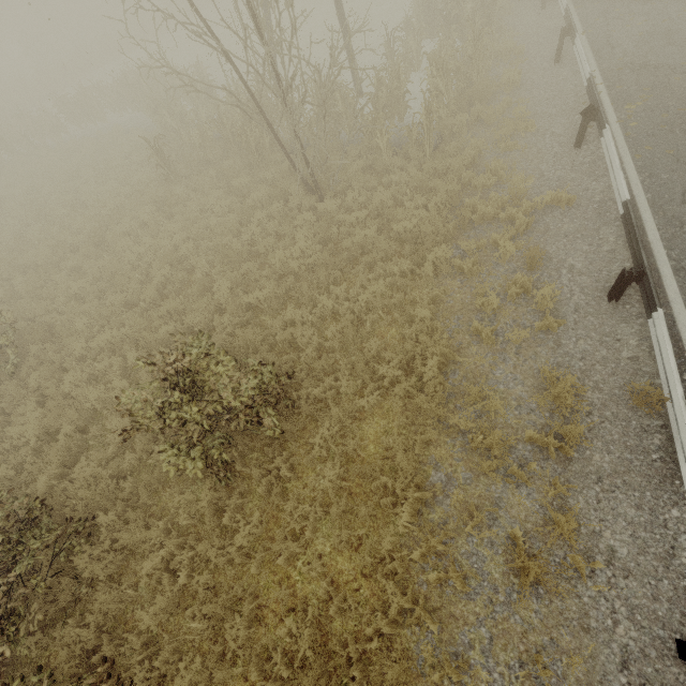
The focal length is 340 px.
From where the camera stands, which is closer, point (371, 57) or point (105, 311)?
point (105, 311)

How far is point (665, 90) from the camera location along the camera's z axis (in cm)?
877

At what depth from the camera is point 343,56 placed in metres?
17.9

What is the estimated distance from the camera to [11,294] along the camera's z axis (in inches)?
448

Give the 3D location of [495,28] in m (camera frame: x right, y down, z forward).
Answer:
(6.03, -12.41, 13.53)

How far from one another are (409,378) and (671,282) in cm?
486

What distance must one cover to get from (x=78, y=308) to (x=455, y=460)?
35.7 ft

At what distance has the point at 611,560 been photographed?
433 cm

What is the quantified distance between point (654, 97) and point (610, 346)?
7.78 meters

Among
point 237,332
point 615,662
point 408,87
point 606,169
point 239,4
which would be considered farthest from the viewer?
point 239,4

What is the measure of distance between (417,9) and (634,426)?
18505mm

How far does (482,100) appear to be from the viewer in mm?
11008

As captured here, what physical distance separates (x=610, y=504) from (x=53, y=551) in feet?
28.8

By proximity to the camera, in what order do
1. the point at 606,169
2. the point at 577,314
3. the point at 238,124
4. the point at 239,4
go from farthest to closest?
1. the point at 239,4
2. the point at 238,124
3. the point at 606,169
4. the point at 577,314

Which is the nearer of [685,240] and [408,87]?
[685,240]

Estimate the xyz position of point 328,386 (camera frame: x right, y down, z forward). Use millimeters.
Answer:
(-283, 850, 6715)

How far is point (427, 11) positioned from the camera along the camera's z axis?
49.1 ft

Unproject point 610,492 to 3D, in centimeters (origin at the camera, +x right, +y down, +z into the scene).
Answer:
(367, 205, 471)

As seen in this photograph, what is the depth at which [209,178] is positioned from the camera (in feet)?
40.6

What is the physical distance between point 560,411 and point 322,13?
101ft

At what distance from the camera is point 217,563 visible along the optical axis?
223 inches

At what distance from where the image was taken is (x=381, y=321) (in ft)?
24.7

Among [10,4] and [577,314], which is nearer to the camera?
[577,314]
